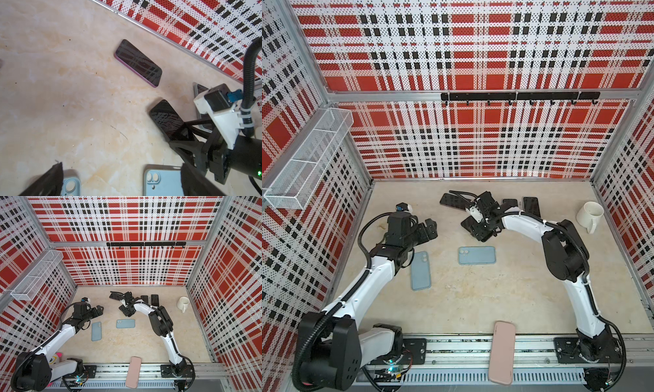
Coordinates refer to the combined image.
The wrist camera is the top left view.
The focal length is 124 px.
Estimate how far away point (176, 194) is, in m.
0.274
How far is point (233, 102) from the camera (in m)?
0.184
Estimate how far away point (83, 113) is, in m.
0.246
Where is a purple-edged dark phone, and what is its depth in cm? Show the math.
Position in the image: (138, 63)
Edge pixels: (118, 47), (160, 79)
Apparent size = √((160 − 118)² + (79 − 47)²) = 53 px
Physical size ≈ 14.5 cm
Distance = focal length × physical size ÷ apparent size = 124 × 14.5 ÷ 53 = 33.9 cm
